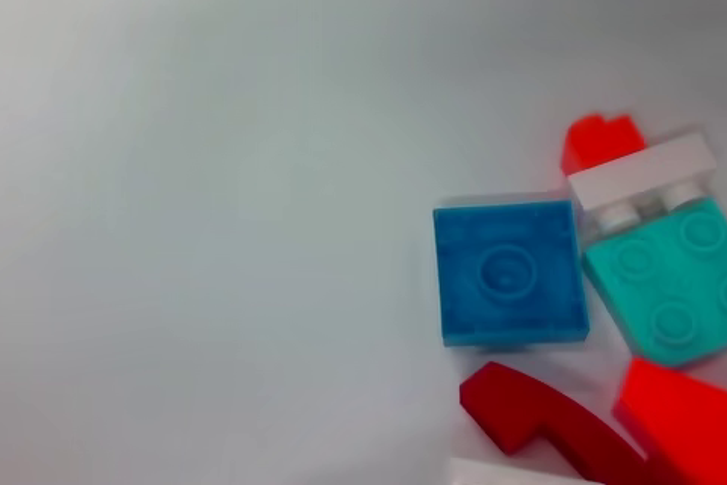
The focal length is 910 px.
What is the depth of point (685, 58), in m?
0.238
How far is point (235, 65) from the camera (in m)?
0.266
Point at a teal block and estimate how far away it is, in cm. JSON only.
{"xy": [667, 286], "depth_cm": 20.4}
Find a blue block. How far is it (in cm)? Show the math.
Position in the image: (511, 272)
Endpoints: (504, 201), (516, 347)
Span in pixels = sqrt((516 - 504)^2 + (347 - 201)^2) = 146 px
Physical span: about 3.4 cm
Distance from the camera = focal length * physical span / span in pixels = 910 * 3.4 / 146 = 21.2 cm
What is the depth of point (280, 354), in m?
0.226
